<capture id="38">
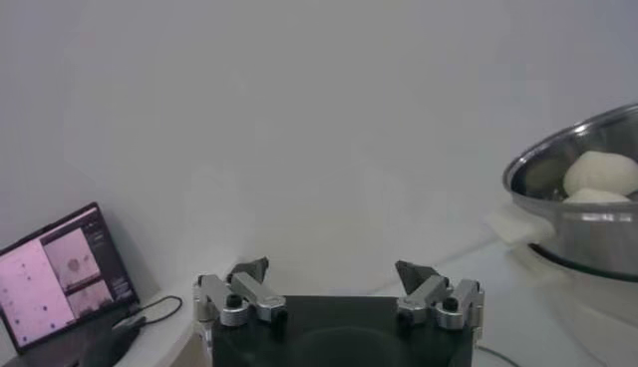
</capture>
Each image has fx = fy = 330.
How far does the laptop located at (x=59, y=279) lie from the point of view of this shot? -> ~0.785 m
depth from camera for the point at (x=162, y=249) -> ~0.774 m
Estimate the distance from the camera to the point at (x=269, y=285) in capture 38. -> ~0.762 m
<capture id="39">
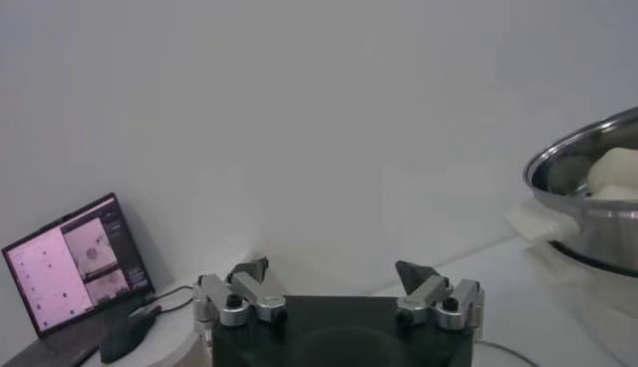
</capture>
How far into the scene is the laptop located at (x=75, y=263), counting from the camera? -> ~0.807 m
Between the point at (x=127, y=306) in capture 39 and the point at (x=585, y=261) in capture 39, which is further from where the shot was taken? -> the point at (x=127, y=306) in capture 39
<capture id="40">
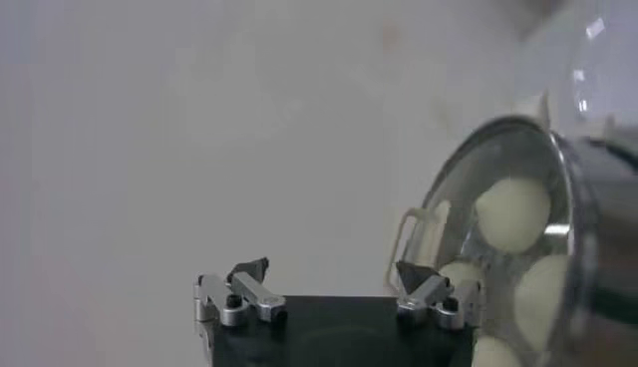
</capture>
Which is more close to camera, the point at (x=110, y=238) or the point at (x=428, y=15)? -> the point at (x=110, y=238)
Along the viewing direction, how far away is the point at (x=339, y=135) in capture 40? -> ~0.667 m
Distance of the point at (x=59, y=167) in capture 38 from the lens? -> ~0.761 m
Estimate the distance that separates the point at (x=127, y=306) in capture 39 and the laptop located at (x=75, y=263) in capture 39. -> ~0.191 m
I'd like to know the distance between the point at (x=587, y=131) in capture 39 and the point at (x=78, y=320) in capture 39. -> ~1.118 m
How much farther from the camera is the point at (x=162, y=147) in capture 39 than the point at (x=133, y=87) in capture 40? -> 0.147 m
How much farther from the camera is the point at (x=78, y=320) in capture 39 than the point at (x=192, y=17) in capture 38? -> 0.150 m
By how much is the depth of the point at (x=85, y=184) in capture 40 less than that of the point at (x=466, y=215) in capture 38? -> 0.109 m
